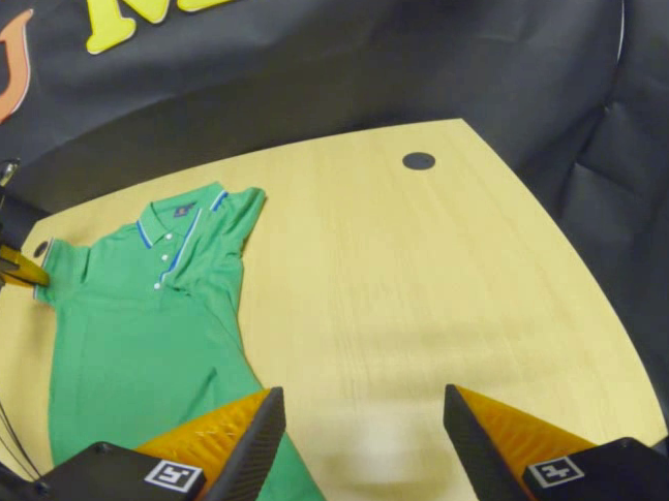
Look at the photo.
Which one's further back, point (539, 345) or point (391, 146)?
Answer:
Point (391, 146)
depth of point (462, 295)
Measure in cm.
Answer:
32.8 cm
Estimate how far from the lens point (328, 463) is. Measure in cm.
Answer:
23.1 cm
I'd like the distance from the camera to point (555, 313). Measure in cm.
Answer:
28.4 cm
Along the viewing direction, how far away is point (361, 412) (cm)?
Answer:
26.2 cm
For this image, determine the depth of point (375, 387). Measure in cm.
Answer:
27.6 cm
